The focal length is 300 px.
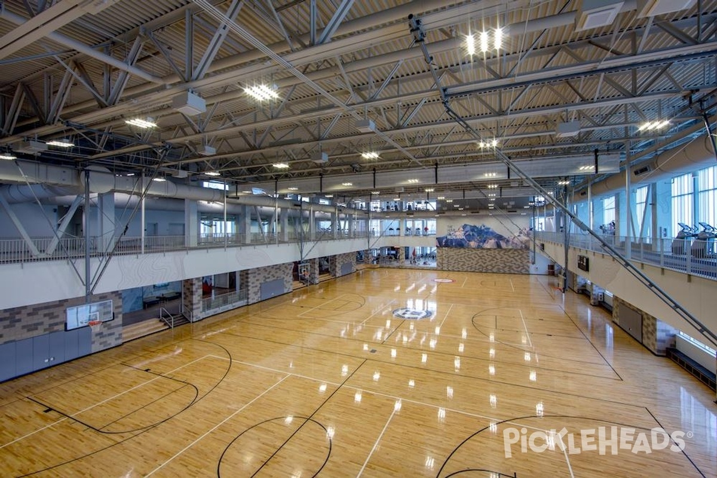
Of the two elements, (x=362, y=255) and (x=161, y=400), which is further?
(x=362, y=255)

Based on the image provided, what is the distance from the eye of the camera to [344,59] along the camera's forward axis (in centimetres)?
747

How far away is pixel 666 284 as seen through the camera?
25.3 ft

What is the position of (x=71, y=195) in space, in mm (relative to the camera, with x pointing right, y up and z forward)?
(-12360, 1895, 12914)

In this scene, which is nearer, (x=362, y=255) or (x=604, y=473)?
(x=604, y=473)

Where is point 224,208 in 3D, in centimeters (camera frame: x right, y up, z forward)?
(-804, 185, 1795)

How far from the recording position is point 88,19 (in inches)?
236

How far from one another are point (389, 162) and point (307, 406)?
1054cm

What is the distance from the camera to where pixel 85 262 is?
37.2 ft

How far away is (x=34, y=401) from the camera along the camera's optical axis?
940 cm

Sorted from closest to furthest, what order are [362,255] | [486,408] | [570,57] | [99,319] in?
[570,57]
[486,408]
[99,319]
[362,255]

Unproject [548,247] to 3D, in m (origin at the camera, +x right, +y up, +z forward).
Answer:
(16.14, -0.69, 25.47)

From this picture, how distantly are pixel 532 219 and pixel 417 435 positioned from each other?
33.7 metres

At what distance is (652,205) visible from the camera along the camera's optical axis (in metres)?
15.1

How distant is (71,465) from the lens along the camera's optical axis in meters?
6.70

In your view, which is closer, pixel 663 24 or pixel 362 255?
pixel 663 24

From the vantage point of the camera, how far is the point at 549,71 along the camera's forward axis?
20.0 ft

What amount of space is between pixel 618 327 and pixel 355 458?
17.4 metres

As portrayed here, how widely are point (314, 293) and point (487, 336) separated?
14.5 metres

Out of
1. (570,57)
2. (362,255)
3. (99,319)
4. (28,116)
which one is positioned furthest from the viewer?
(362,255)

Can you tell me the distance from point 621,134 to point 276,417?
1762cm

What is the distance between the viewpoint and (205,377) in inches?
424

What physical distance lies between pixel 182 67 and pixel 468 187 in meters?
19.9
